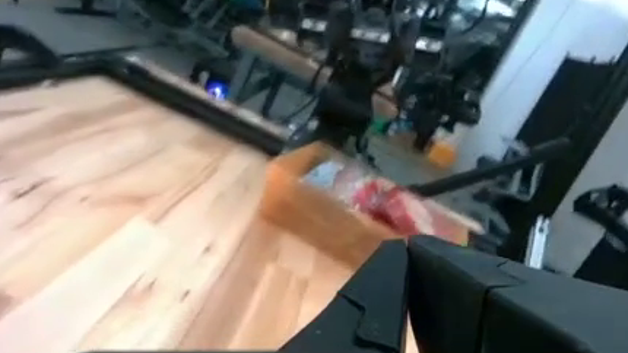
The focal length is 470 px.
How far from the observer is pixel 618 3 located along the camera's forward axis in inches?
144.96

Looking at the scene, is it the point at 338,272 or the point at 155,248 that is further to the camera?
the point at 338,272

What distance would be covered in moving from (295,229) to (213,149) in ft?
0.703

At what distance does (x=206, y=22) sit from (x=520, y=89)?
272.1 cm

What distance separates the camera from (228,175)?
658 mm

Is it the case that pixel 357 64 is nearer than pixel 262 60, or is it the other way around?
pixel 357 64

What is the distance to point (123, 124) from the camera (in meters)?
0.652

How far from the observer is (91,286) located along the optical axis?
0.363 meters

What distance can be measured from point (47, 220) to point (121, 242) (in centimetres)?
5.9

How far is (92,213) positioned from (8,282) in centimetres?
11.7

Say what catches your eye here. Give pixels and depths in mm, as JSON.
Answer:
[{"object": "tray", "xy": [305, 204], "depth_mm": 565}]

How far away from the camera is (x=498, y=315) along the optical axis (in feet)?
0.195

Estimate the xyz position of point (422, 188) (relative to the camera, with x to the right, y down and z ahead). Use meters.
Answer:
(0.186, 0.021, 0.789)

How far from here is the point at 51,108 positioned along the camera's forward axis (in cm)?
60.0

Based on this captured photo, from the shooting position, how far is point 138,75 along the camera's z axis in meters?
0.808

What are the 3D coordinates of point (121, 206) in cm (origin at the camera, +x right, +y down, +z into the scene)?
(-18.4, 2.9, 47.7)

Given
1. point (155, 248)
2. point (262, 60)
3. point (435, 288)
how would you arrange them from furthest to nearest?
point (262, 60), point (155, 248), point (435, 288)

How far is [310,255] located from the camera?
0.554 metres
